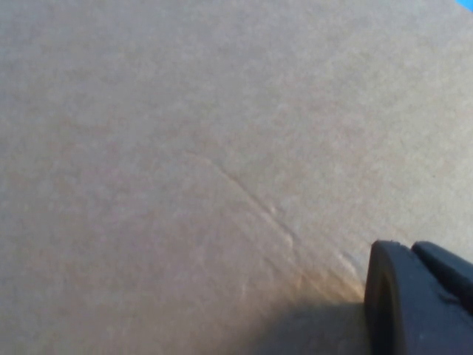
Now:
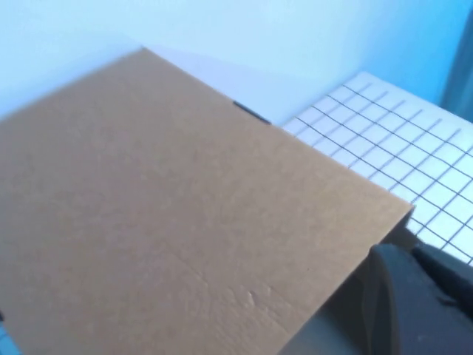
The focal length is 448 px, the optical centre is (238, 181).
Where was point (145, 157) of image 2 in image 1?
out of view
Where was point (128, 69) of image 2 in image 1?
out of view
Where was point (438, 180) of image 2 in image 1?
out of view
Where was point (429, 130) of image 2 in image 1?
out of view
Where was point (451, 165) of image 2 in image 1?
out of view
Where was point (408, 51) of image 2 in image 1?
out of view
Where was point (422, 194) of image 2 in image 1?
out of view
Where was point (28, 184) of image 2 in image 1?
out of view
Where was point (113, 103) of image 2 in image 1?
out of view
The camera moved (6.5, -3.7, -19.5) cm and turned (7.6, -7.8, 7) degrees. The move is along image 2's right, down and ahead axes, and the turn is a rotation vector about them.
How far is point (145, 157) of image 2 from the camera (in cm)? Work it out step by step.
Match in image 1: out of view, so can't triangulate
Estimated depth ≈ 38.4 cm
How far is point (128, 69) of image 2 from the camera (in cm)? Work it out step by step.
Match in image 1: out of view, so can't triangulate
Estimated depth ≈ 47.6 cm
